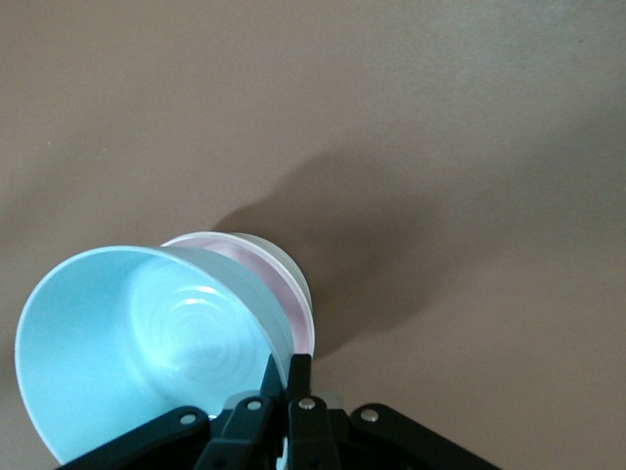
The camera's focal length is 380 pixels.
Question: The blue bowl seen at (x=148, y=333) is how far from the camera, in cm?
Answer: 19.9

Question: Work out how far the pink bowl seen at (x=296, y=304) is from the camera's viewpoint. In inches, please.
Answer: 8.3

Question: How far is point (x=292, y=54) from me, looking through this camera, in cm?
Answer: 22.2

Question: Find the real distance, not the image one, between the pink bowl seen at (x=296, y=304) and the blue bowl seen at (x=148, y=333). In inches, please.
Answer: 3.2

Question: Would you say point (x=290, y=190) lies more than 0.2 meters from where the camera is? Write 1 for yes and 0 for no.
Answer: 1

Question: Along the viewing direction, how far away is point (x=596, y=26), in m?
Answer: 0.188

